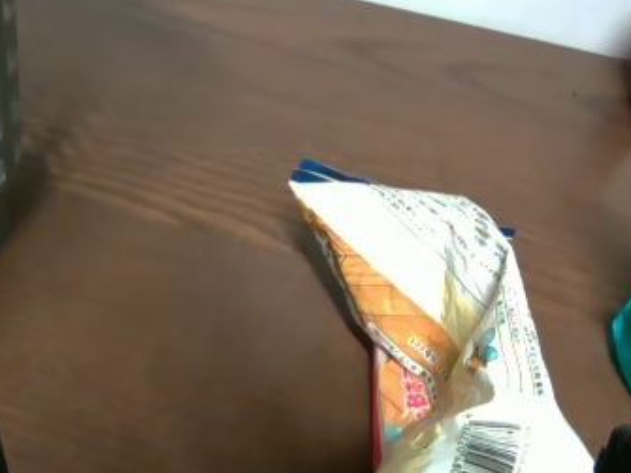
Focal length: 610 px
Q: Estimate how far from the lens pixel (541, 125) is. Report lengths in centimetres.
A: About 46.2 centimetres.
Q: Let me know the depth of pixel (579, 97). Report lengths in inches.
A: About 19.9 inches.
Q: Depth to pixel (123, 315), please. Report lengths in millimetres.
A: About 274 millimetres.
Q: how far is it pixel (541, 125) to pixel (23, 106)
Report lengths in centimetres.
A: About 36.0 centimetres.
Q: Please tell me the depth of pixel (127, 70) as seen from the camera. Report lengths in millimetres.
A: About 422 millimetres.
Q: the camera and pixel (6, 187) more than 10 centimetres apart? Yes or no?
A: Yes.
